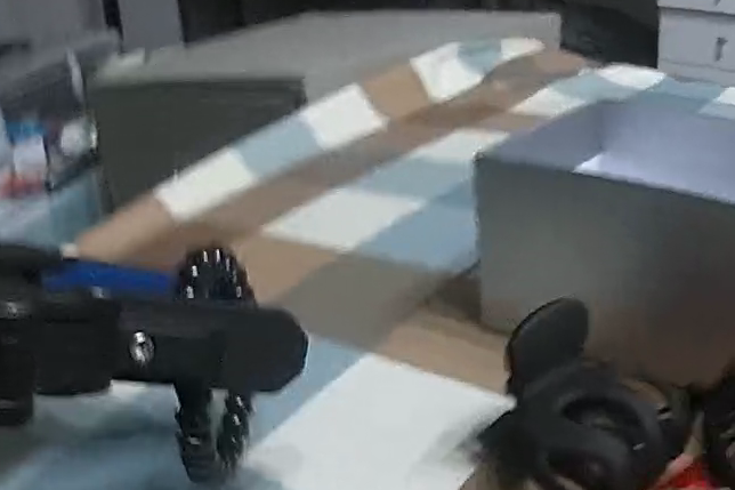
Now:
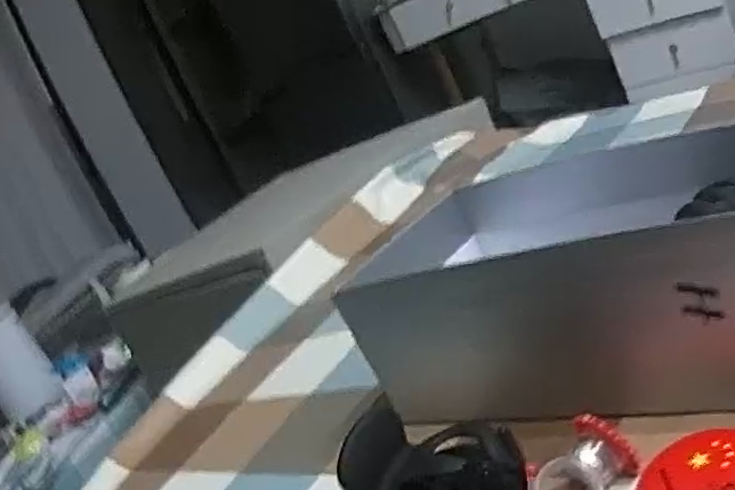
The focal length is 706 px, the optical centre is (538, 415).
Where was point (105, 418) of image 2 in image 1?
[47, 200]
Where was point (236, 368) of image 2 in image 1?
[245, 193]
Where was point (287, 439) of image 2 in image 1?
[319, 293]
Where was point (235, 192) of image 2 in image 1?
[237, 17]
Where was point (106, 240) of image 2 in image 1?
[92, 23]
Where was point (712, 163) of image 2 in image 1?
out of view
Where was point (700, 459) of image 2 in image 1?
out of view
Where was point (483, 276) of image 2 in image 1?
[692, 214]
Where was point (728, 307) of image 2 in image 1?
out of view
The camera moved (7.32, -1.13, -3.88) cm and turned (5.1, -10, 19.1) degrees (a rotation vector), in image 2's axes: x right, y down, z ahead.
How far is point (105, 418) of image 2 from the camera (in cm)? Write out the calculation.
In image 1: (47, 200)
Lens distortion: too large to triangulate
Estimated depth ≈ 83.7 cm
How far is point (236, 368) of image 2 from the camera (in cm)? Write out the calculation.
In image 1: (245, 193)
Lens distortion: too large to triangulate
Estimated depth ≈ 44.8 cm
